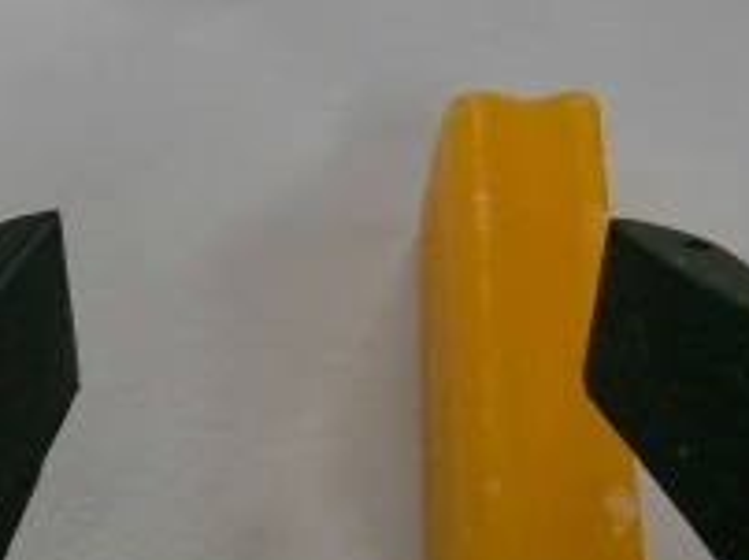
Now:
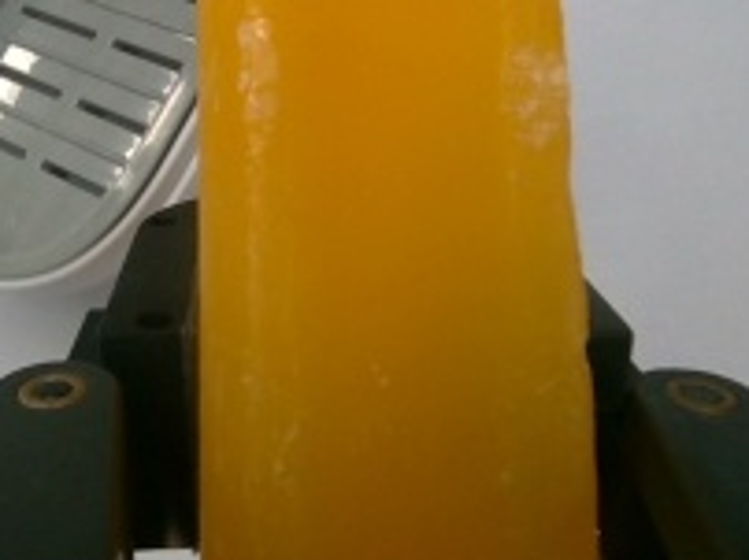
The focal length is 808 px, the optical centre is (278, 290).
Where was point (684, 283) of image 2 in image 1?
[709, 14]
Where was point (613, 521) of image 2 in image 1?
on the gripper
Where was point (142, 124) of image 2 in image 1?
out of view
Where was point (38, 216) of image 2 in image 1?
out of view
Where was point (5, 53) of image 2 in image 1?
out of view
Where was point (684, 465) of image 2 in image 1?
on the gripper
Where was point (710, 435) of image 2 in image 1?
on the gripper
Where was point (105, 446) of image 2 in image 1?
on the gripper
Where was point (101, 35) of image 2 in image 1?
out of view
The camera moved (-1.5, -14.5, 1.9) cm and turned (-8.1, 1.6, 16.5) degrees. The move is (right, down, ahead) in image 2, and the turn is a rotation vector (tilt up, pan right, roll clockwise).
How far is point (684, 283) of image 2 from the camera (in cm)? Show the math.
Same point in image 1: (709, 14)
Lens distortion: small
Without the rotation = (709, 14) rotated by (8.1, -1.6, -16.5) degrees = (592, -233)
Parallax in y = -233 − 283 = -516 px
Pixels from centre = -233 − 290 = -523 px
Depth = (focal length × move down − pixels from centre × move ahead) / parallax = (808 × (-14.5) − (-523) × 1.9) / (-516) = (-11716 − (-993.7)) / (-516) = -10722.3 / (-516) = 20.8 cm
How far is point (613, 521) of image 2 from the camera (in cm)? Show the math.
Same point in image 1: it moves with the camera, so can't triangulate
Depth ≈ 7.9 cm
